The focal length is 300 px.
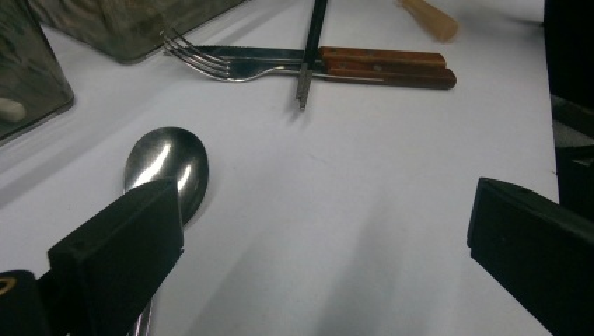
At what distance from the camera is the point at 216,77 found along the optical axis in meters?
0.20

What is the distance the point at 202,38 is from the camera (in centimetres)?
22.4

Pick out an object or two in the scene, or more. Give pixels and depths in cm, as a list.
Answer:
- spoon [167, 168]: 13.1 cm

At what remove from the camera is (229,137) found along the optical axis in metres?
0.17

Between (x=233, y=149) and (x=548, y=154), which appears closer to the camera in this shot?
(x=233, y=149)

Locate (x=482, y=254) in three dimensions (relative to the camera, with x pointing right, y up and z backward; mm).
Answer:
(49, -23, -79)

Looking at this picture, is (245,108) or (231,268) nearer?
(231,268)

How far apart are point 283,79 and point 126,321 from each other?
0.17 metres

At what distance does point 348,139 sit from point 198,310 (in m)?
0.12

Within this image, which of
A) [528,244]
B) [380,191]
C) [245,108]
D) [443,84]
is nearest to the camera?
[528,244]

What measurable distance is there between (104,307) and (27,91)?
0.463ft

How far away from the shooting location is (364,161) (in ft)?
0.56

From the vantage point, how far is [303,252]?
0.13 m

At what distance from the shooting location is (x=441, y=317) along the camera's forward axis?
0.403ft

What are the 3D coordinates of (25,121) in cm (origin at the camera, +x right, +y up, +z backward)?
(-13.3, 2.3, -14.8)

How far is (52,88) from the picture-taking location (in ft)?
0.50

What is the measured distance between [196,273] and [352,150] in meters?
0.10

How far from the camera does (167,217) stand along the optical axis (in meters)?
0.08
